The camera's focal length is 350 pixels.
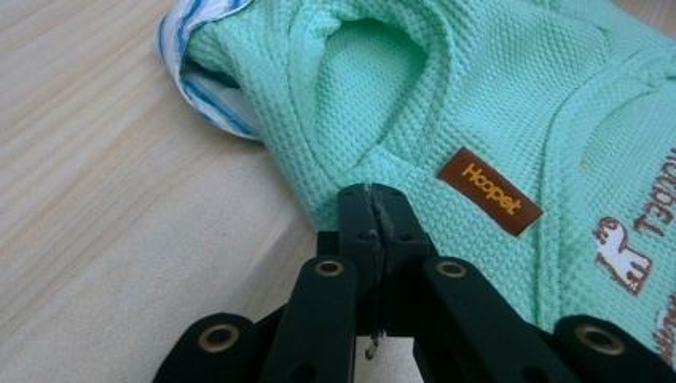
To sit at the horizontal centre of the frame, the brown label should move left.
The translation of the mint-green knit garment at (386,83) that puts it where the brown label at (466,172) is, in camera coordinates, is 2 centimeters to the right, 3 centimeters down and 2 centimeters back.
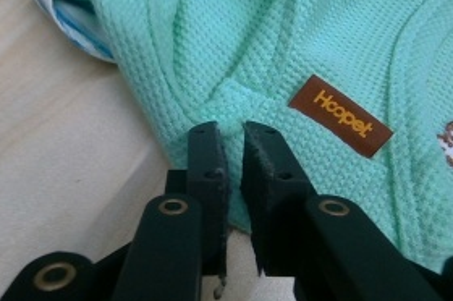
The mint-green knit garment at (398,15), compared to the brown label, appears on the right side in the image.
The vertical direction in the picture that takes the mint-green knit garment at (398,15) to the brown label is down.
